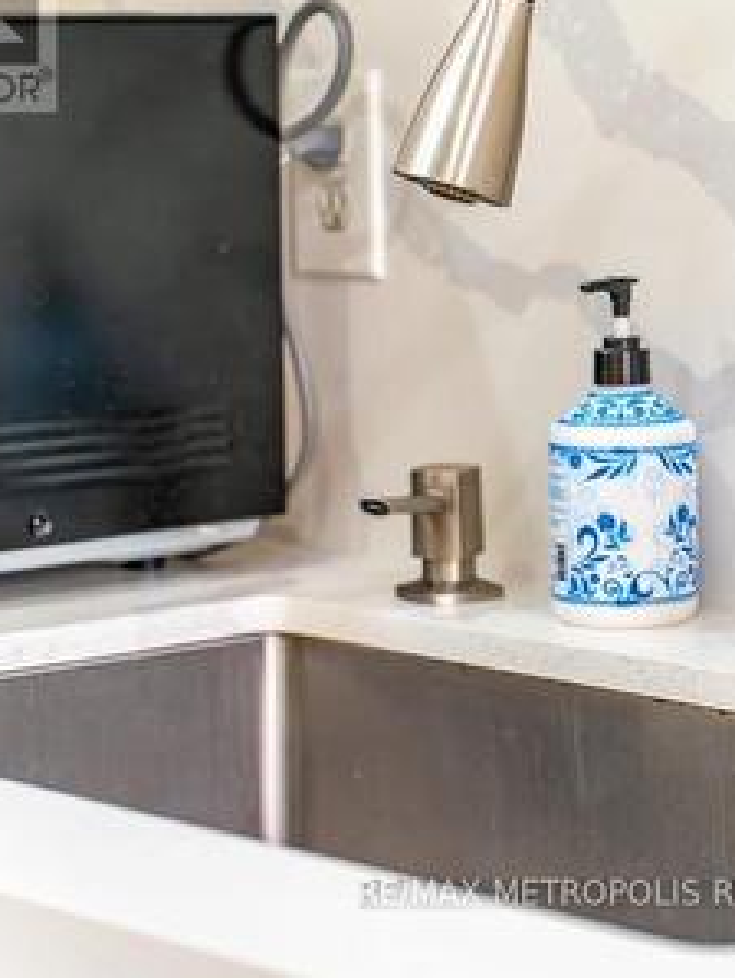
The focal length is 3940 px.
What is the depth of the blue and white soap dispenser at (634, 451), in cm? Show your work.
Edges: (619, 275), (626, 627)
Real size ≈ 19.8 cm
Apparent size = √((626 - 619)² + (627 - 275)²) = 352 px
Distance from the camera = focal length × real size / apparent size = 3940 × 19.8 / 352 = 221.6 cm
